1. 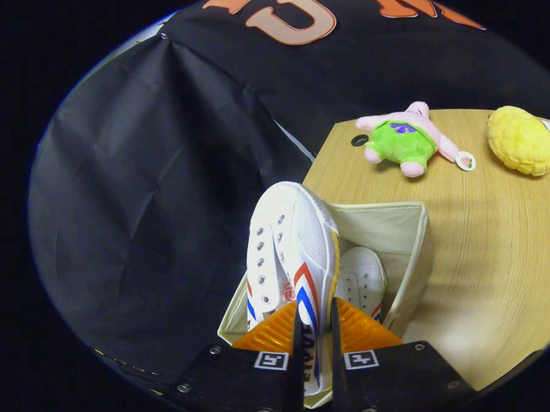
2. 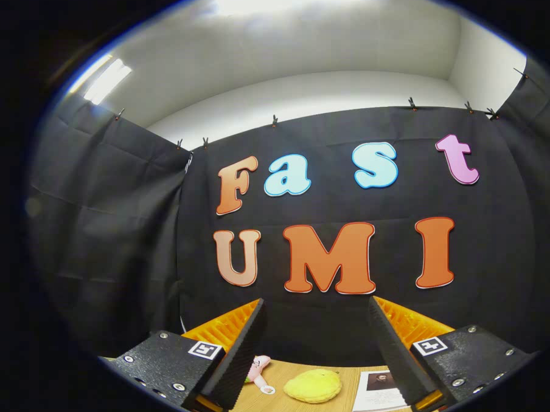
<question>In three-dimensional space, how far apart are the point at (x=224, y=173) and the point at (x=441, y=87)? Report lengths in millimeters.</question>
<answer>Just about 1831 mm.</answer>
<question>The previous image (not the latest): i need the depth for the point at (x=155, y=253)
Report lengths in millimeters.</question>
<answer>Roughly 699 mm from the viewpoint.</answer>
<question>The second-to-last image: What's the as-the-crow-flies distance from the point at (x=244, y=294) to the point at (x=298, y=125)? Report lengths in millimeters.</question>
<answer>It comes to 939 mm.</answer>
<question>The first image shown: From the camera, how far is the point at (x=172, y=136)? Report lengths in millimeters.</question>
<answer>It's roughly 718 mm from the lens.</answer>
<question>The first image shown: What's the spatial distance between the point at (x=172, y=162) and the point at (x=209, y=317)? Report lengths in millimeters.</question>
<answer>795 mm or so.</answer>
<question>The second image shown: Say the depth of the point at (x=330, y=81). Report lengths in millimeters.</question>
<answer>It's 1277 mm away.</answer>
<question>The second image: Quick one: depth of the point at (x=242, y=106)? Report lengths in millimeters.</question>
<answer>Around 1568 mm.</answer>
